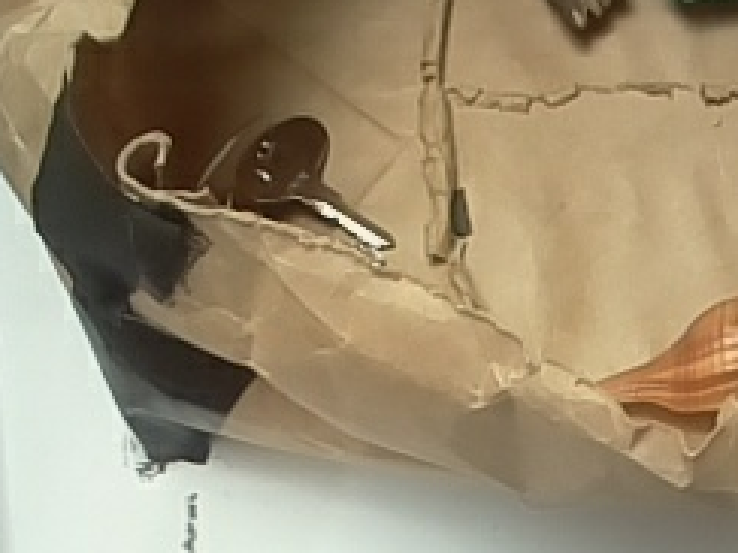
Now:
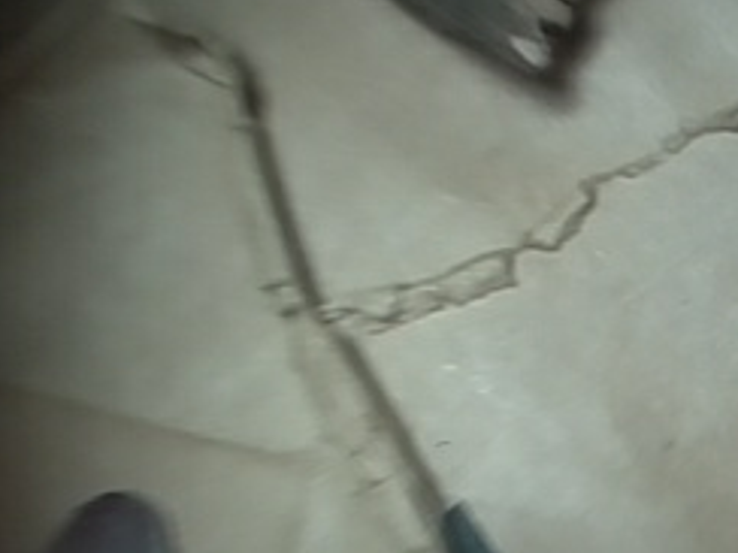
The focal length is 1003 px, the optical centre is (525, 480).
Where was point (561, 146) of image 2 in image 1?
[574, 66]
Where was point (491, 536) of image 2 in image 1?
[470, 208]
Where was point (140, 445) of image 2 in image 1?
[334, 104]
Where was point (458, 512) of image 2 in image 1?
[460, 192]
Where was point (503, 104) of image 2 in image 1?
[558, 37]
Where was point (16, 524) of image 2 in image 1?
[258, 113]
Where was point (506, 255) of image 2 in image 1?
[530, 99]
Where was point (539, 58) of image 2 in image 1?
[581, 25]
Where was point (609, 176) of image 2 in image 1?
[588, 87]
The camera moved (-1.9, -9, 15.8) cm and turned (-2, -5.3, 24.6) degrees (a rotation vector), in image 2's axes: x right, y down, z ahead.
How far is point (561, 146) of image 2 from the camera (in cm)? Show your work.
In image 1: (574, 66)
Lens distortion: small
With the camera's turn undone = (574, 66) rotated by (2, 5.3, -24.6) degrees = (478, 23)
Disparity in y = 23 - 146 = -123 px
Pixels from centre = 23 - 480 = -457 px
Depth = (focal length * move down - pixels from centre * move ahead) / disparity = (1003 * (-9) - (-457) * 15.8) / (-123) = (-9027 - (-7220.6)) / (-123) = -1806.4 / (-123) = 14.7 cm
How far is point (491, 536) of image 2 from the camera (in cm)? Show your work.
In image 1: (470, 208)
Lens distortion: small
With the camera's turn undone = (470, 208) rotated by (2, 5.3, -24.6) degrees = (444, 201)
Disparity in y = 201 - 536 = -335 px
Pixels from centre = 201 - 480 = -279 px
Depth = (focal length * move down - pixels from centre * move ahead) / disparity = (1003 * (-9) - (-279) * 15.8) / (-335) = (-9027 - (-4408.2)) / (-335) = -4618.8 / (-335) = 13.8 cm
